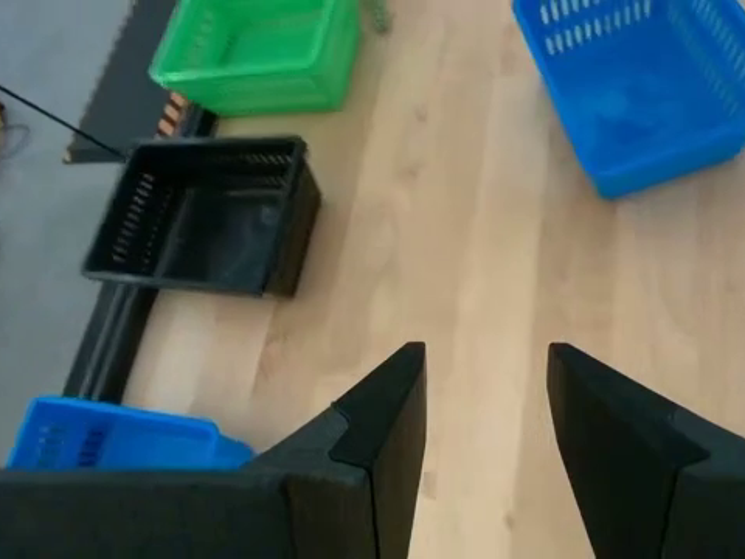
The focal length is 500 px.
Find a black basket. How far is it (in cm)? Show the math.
Location: (210, 216)
Edges: (110, 204), (314, 218)
Size in the image = √((314 - 110)² + (218 - 204)²) = 204 px
Physical size ≈ 15.2 cm
Depth = focal length × physical size / size in the image = 500 × 15.2 / 204 = 37.3 cm
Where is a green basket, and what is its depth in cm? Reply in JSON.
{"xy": [255, 48], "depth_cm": 45.9}
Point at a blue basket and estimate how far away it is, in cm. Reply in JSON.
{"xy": [669, 78], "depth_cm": 33.8}
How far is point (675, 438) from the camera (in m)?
0.064
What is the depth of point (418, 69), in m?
0.407
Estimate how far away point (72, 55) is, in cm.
207.3
